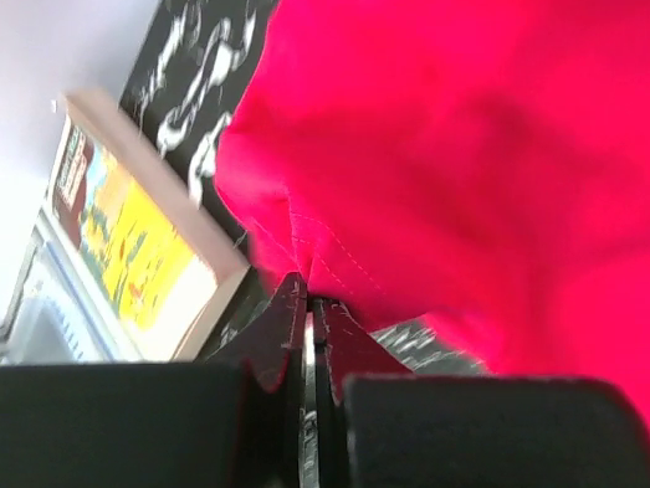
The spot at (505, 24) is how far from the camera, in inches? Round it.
7in.

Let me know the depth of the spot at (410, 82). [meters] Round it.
0.20m.

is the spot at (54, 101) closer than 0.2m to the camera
No.

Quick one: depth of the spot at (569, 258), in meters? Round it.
0.19m.

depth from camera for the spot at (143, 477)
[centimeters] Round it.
3cm.

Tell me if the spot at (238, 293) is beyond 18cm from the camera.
Yes.

